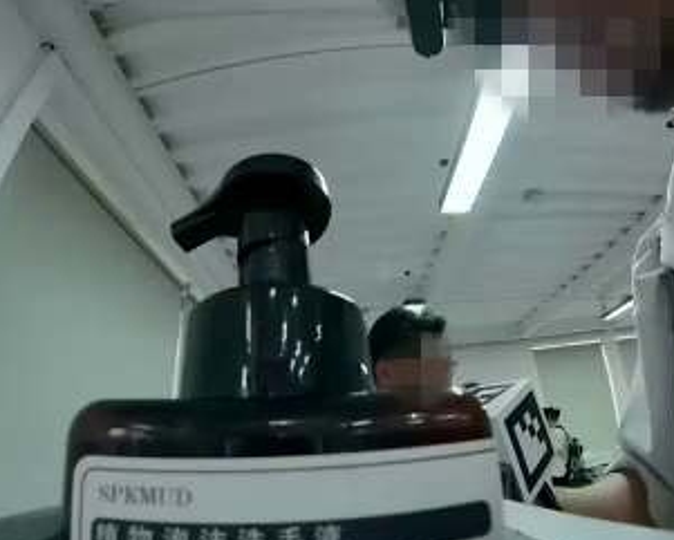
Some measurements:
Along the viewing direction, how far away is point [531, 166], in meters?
2.269 m.
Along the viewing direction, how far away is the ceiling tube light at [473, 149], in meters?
1.617 m.
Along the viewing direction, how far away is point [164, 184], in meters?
1.833 m.
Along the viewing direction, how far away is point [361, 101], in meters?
1.767 m.
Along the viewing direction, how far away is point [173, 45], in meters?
1.337 m.
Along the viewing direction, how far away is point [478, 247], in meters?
3.072 m.
